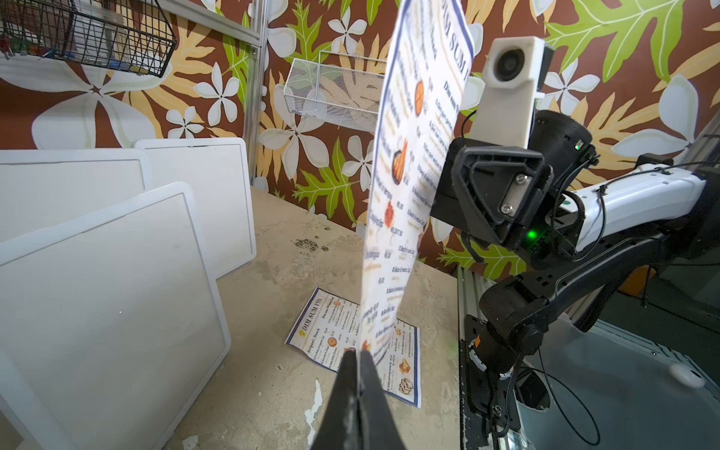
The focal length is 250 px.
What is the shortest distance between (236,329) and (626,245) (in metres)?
0.561

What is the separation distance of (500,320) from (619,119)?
476mm

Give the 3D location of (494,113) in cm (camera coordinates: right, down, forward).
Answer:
(11.0, -8.2, 20.3)

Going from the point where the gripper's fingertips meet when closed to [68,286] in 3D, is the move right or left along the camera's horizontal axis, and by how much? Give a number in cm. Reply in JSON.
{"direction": "left", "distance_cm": 19.3}

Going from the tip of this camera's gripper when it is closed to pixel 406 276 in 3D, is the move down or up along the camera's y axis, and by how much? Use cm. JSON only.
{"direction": "up", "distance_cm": 2.6}

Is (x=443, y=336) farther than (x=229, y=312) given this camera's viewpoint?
Yes

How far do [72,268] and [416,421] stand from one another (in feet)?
1.264

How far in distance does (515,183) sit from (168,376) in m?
0.348

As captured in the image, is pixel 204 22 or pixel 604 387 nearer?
pixel 604 387

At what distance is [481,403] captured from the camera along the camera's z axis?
37.3 cm

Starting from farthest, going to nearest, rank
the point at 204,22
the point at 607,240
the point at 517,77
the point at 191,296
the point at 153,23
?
the point at 204,22 → the point at 153,23 → the point at 607,240 → the point at 191,296 → the point at 517,77

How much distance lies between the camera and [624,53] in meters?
0.475

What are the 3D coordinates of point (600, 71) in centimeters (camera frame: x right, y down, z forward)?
(47.6, -27.8, 49.5)

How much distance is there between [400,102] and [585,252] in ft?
1.136

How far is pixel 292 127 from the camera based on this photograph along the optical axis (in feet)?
2.556

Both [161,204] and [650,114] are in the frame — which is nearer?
[161,204]

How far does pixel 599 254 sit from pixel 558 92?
356mm

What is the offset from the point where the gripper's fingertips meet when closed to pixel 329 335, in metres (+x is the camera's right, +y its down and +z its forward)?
(-0.048, 0.121, 0.313)

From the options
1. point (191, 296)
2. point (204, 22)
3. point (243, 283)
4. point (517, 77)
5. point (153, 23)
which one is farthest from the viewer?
point (204, 22)

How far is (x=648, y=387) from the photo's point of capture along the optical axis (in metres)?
0.507

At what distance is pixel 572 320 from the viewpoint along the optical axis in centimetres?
62.6

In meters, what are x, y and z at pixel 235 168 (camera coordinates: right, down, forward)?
(-0.215, -0.089, 0.442)

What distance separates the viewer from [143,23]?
1.557 ft

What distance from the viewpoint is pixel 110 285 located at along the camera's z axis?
0.633 feet

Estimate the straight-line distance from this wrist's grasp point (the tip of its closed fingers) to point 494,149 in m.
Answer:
0.133

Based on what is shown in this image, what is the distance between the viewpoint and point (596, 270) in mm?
350

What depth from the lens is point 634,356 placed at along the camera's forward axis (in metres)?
0.586
